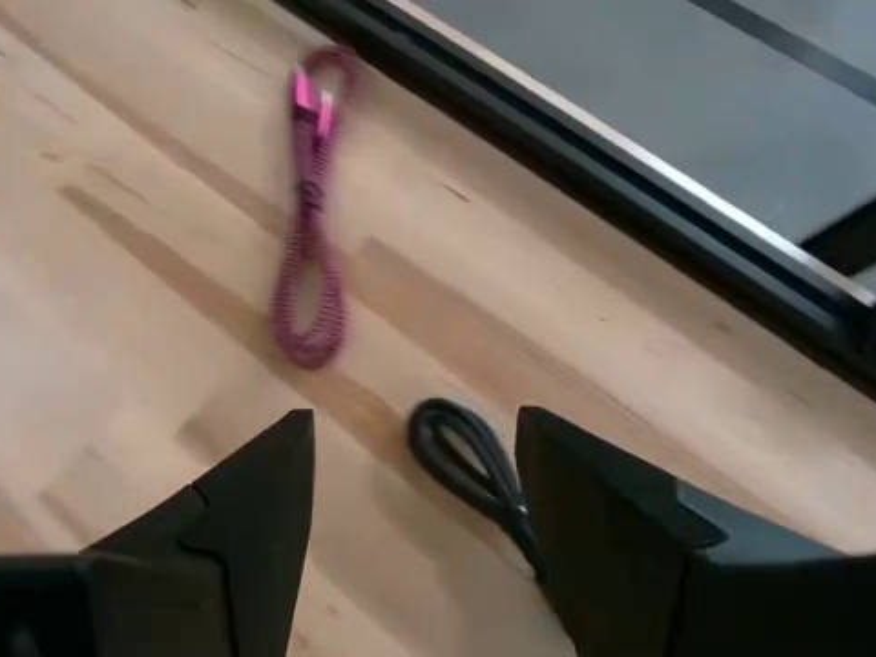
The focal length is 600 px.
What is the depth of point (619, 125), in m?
0.264
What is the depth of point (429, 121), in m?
0.264
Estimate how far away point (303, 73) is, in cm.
26.2
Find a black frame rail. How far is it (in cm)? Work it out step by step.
Location: (783, 292)
Endpoints: (606, 219), (644, 163)
Size in pixels = sqrt((644 - 606)^2 + (219 - 163)^2) = 68 px
Real size ≈ 2.8 cm
Depth = focal length * real size / size in pixels = 600 * 2.8 / 68 = 24.7 cm
